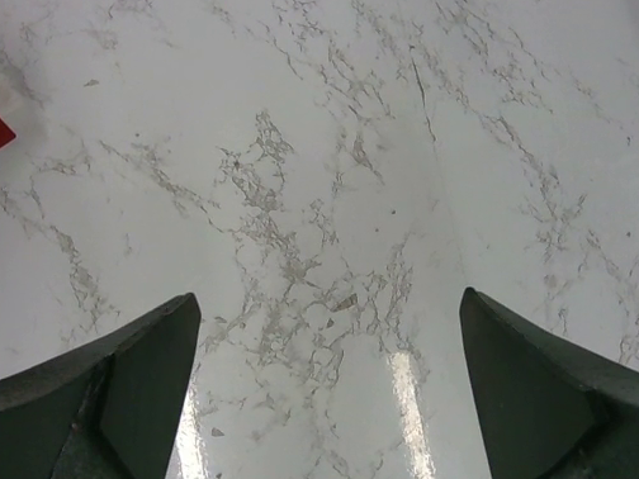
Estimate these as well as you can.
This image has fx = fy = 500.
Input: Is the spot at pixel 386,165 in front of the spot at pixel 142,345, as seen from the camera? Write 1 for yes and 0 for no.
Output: 0
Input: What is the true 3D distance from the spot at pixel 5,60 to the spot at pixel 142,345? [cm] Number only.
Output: 44.1
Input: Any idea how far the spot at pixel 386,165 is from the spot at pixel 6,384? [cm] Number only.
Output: 40.1
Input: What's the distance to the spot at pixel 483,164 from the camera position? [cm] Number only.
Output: 46.6
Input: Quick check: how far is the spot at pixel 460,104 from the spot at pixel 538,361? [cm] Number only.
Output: 42.2
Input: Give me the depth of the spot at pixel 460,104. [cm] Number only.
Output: 47.4
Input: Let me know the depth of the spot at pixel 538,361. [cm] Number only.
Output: 9.2
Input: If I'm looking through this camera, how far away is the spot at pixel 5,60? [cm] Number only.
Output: 43.5
